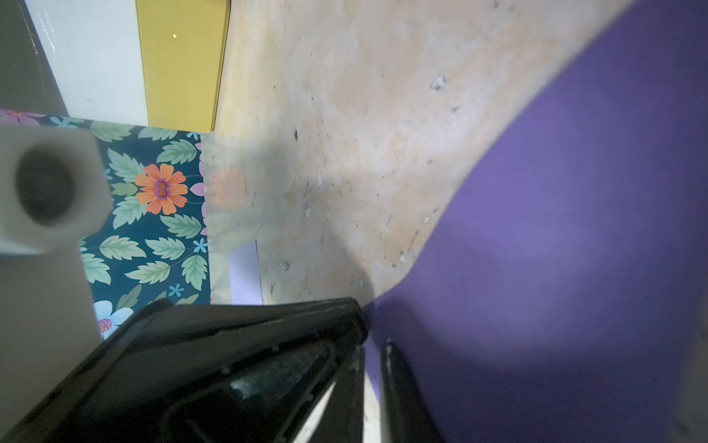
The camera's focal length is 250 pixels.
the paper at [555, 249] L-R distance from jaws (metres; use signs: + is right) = 0.042
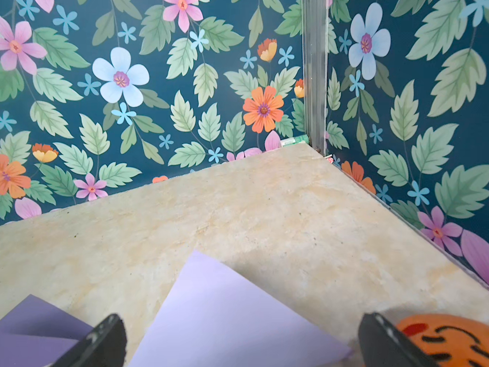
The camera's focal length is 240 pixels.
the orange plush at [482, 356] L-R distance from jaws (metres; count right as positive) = 0.122
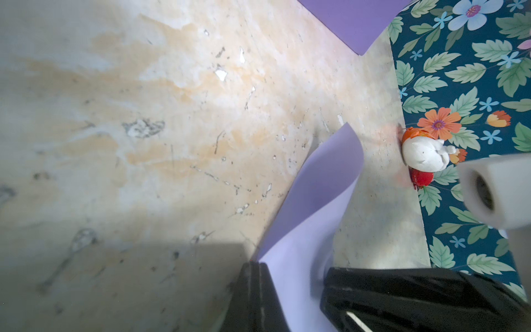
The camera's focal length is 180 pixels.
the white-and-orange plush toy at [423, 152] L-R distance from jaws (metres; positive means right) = 0.324
